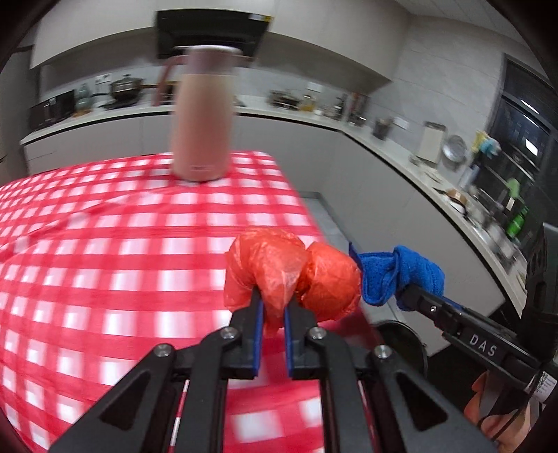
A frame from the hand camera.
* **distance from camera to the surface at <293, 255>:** 11.8 cm.
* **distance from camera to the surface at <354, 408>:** 4.2 cm.
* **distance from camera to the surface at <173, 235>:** 27.9 cm.
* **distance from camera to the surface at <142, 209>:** 30.2 cm.
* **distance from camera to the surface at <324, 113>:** 186.2 cm.
